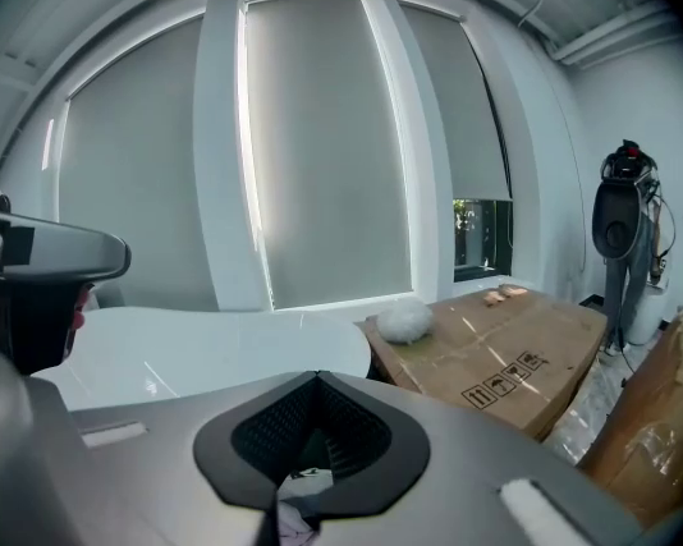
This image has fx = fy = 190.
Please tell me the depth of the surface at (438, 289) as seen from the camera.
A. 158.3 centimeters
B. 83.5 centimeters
B
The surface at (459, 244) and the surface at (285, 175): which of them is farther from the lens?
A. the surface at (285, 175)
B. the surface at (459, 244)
B
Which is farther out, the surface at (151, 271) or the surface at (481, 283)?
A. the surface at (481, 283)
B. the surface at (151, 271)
A
